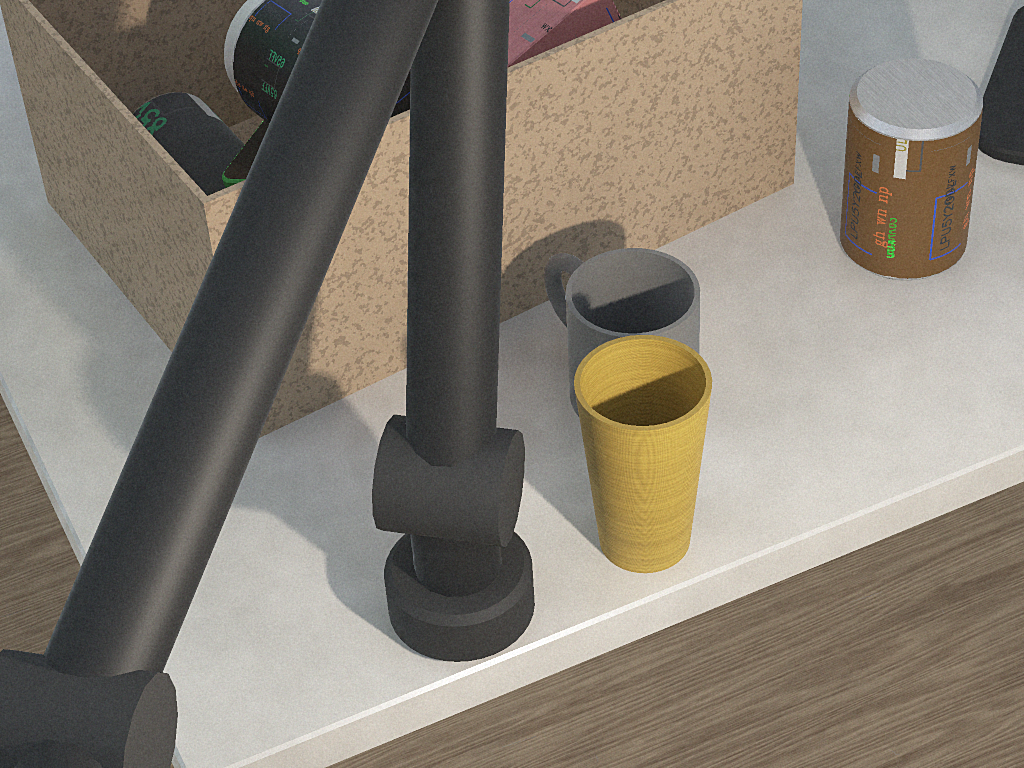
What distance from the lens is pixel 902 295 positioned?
1.319m

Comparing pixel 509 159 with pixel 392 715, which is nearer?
pixel 392 715

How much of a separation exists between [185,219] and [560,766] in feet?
2.799

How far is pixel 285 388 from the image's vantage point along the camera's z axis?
124.9 centimetres

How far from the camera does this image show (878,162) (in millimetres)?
1273

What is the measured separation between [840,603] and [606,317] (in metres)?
0.812

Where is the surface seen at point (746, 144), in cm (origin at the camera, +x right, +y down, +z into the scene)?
(13.8, -14.1, 135.1)

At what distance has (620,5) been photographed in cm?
148.1

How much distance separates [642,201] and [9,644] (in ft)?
3.063

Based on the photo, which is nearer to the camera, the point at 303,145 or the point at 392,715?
the point at 303,145

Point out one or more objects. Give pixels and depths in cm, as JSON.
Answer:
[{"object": "can", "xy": [909, 168], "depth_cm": 126.7}]

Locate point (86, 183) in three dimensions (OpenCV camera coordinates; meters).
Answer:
(-0.245, -0.116, 1.320)

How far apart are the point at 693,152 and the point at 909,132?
0.135 m

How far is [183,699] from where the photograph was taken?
1.131m

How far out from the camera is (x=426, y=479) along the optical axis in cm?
107.2

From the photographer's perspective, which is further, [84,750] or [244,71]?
[244,71]

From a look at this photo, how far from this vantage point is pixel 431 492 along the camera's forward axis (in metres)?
1.072

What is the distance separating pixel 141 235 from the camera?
4.149 ft
